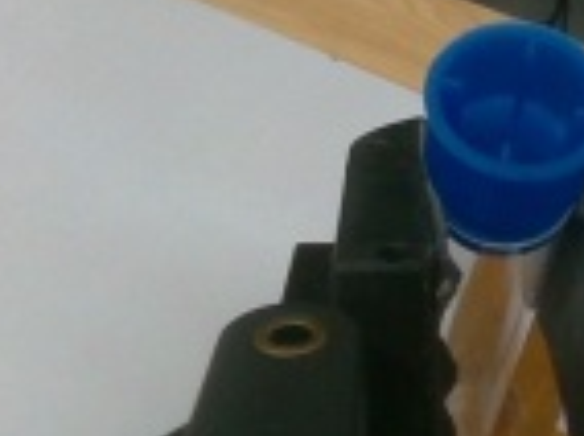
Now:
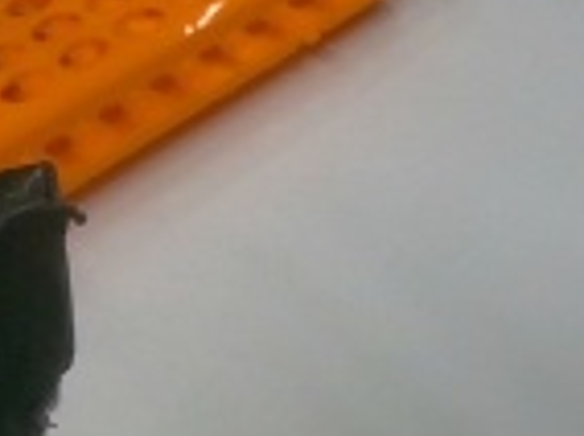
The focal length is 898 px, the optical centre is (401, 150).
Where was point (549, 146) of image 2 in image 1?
out of view
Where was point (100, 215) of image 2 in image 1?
out of view
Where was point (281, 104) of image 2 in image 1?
out of view
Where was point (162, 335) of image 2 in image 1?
out of view
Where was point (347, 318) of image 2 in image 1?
out of view
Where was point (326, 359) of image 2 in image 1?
out of view
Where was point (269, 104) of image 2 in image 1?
out of view
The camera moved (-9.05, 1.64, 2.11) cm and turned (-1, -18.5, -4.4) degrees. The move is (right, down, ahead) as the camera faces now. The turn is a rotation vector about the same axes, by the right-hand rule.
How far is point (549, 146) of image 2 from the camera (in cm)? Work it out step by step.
Match in image 1: out of view, so can't triangulate
Depth ≈ 31.8 cm
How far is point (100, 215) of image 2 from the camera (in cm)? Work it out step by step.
Match in image 1: out of view, so can't triangulate
Depth ≈ 32.0 cm
